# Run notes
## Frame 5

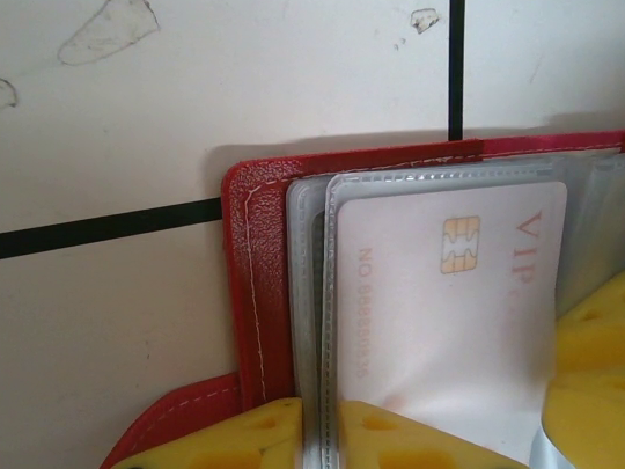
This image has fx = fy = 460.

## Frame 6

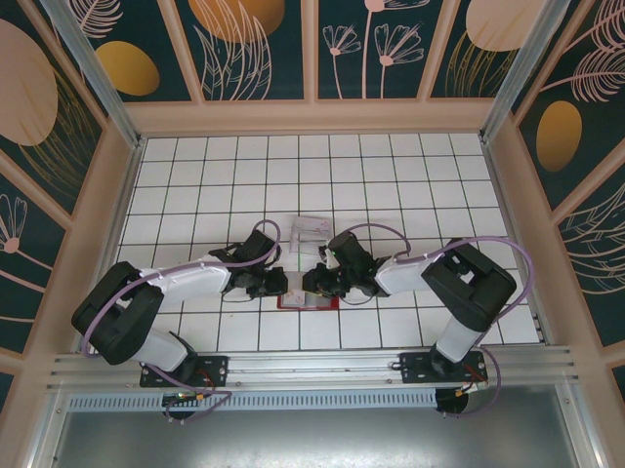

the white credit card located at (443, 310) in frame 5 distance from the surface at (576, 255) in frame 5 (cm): 4.3
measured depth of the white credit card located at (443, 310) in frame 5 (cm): 9.2
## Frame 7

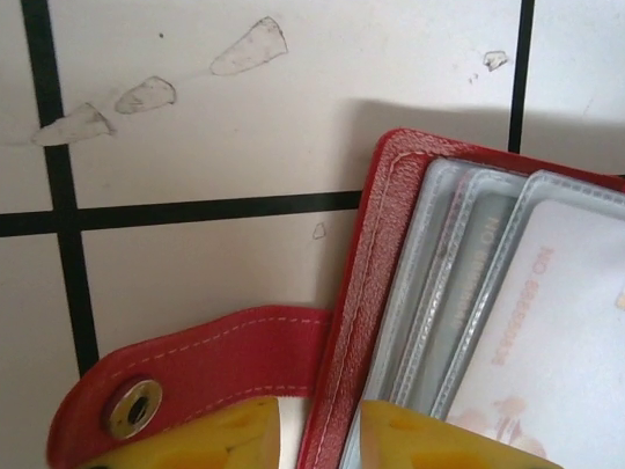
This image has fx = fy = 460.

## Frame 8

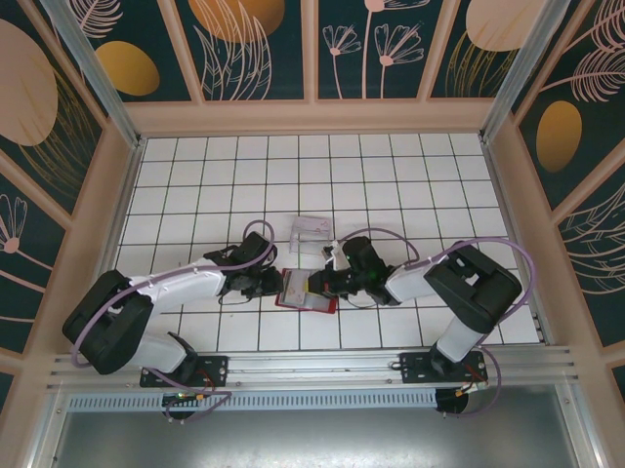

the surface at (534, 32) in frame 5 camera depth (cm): 10.2
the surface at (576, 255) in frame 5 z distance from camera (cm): 11.0
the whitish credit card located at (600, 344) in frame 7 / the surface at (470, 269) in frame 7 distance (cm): 3.5
